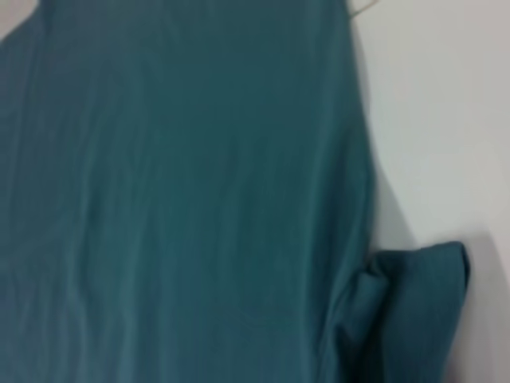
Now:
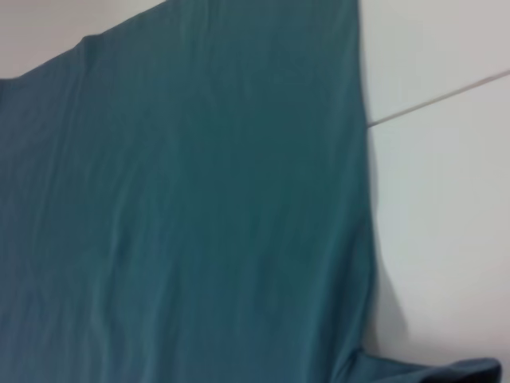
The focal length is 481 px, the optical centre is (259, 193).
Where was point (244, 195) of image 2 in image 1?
[216, 125]
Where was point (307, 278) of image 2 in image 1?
[294, 202]
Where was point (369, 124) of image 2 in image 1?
[351, 15]
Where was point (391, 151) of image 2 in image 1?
[379, 38]
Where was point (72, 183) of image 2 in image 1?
[37, 151]
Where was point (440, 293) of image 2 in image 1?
[455, 188]
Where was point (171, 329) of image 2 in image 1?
[149, 287]
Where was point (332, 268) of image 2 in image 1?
[322, 184]
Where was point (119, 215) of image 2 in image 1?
[87, 175]
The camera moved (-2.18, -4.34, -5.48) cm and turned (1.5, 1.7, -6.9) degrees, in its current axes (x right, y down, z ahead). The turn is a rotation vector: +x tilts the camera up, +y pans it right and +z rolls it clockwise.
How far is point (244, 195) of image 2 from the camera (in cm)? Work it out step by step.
In image 1: (216, 125)
Lens distortion: small
With the camera's turn undone = (216, 125) rotated by (-1.5, -1.7, 6.9) degrees = (210, 132)
Disparity in y = 132 − 195 = -63 px
Pixels from centre = 132 − 193 = -61 px
Depth = (focal length × move down − pixels from centre × move ahead) / disparity = (481 × (-4.34) − (-61) × (-5.48)) / (-63) = (-2087.54 − 334.28) / (-63) = -2421.82 / (-63) = 38.4 cm
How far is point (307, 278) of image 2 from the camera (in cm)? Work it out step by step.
In image 1: (294, 202)
Lens distortion: small
With the camera's turn undone = (294, 202) rotated by (-1.5, -1.7, 6.9) degrees = (278, 218)
Disparity in y = 218 − 278 = -60 px
Pixels from centre = 218 − 193 = 25 px
Depth = (focal length × move down − pixels from centre × move ahead) / disparity = (481 × (-4.34) − 25 × (-5.48)) / (-60) = (-2087.54 − (-137)) / (-60) = -1950.54 / (-60) = 32.5 cm
